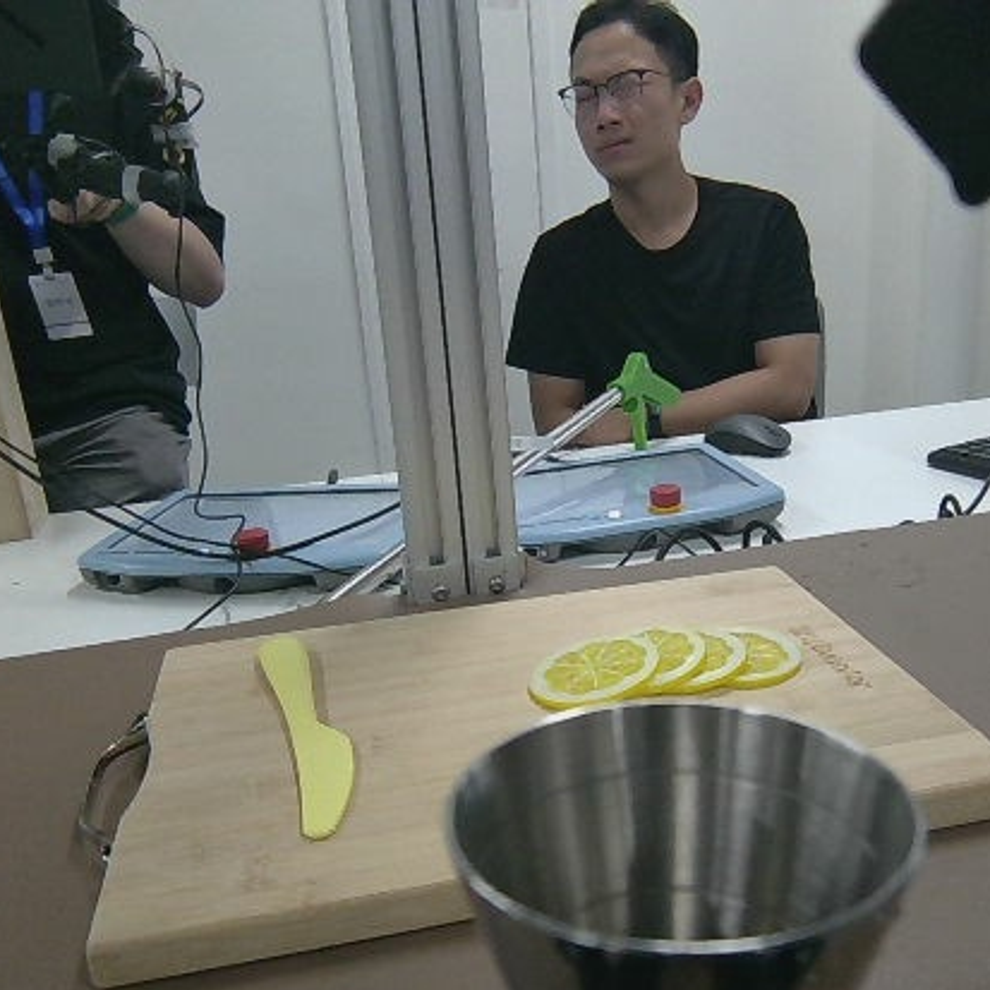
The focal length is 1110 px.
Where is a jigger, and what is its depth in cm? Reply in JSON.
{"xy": [684, 873], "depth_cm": 14.3}
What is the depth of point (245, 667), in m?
0.529
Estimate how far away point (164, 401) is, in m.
1.509
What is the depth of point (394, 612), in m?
0.611
